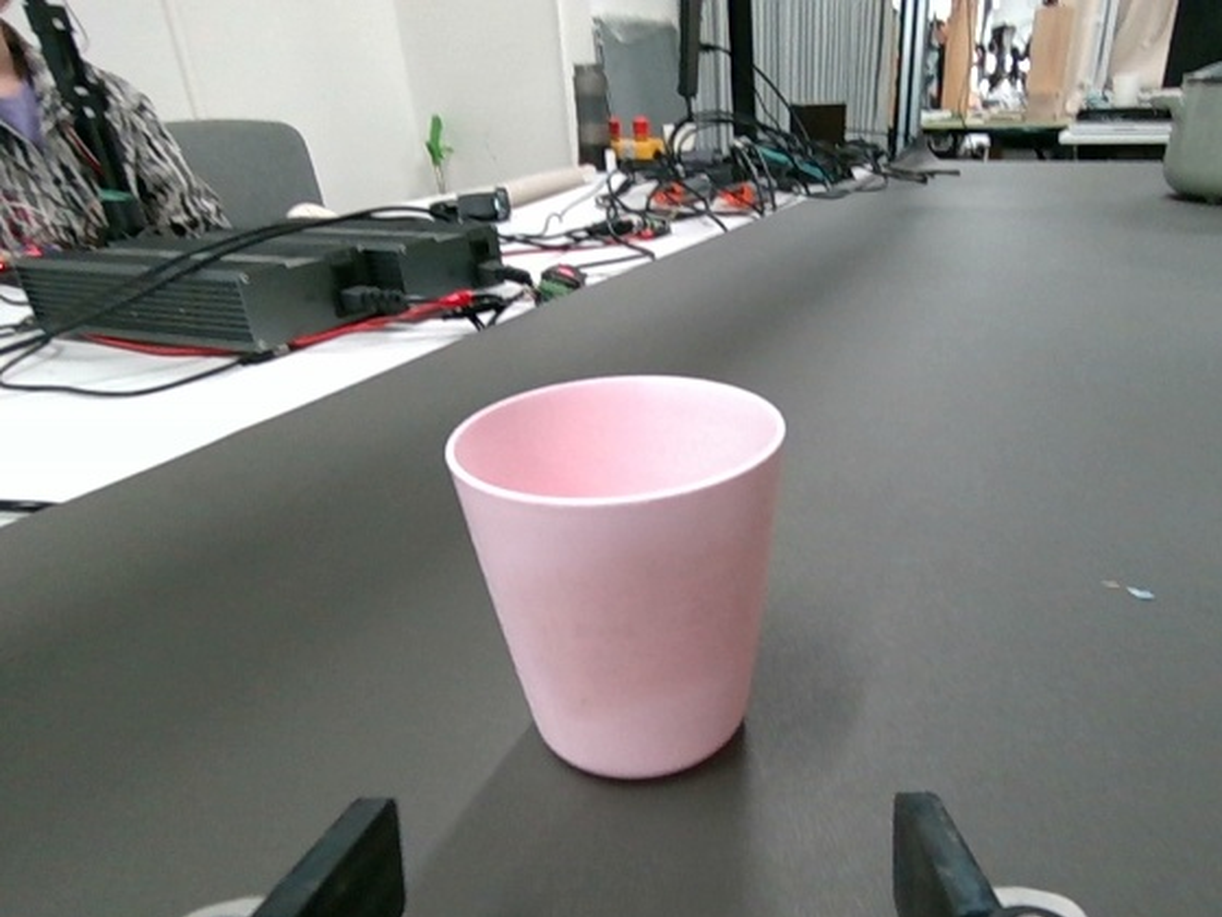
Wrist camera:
est. length of the cup: 10.1 cm
width across the cup: 6.3 cm
